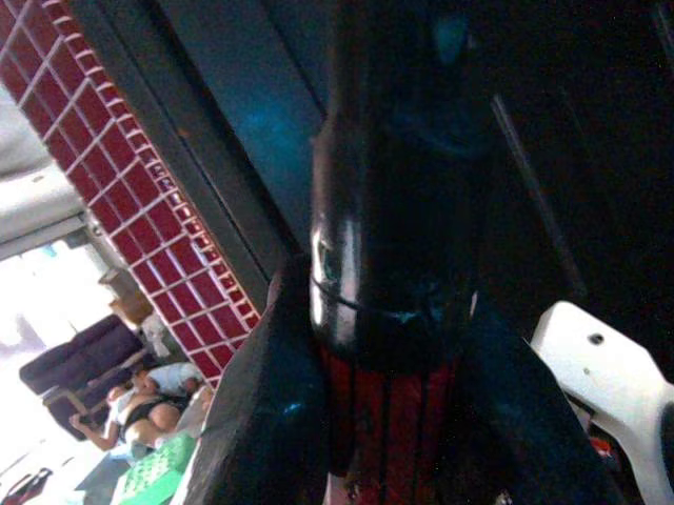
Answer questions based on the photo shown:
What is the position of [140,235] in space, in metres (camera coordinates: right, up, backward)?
(-0.255, 0.022, -0.548)

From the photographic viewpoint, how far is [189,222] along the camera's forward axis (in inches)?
20.15

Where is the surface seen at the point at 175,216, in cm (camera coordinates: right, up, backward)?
(-19.8, 4.4, -51.5)

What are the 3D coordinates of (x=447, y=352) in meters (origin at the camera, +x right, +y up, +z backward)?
(0.015, -0.014, -0.058)

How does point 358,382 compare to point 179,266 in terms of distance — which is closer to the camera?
point 358,382

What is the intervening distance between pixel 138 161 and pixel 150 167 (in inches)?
0.68

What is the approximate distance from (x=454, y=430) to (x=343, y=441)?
0.055 feet

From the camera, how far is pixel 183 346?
61.1 cm

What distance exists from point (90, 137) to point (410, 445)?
574mm

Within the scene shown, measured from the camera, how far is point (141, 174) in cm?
50.8

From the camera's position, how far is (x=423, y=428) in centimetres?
6.2

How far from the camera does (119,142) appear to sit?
19.73 inches

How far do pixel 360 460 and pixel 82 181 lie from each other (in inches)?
23.55

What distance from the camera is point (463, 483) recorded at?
0.198ft

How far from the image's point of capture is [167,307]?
587 millimetres

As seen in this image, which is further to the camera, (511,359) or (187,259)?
(187,259)

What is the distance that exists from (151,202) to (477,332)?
525mm

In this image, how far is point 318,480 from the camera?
0.061 m

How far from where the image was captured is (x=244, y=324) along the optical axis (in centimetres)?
54.7

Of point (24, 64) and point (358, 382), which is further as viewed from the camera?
point (24, 64)
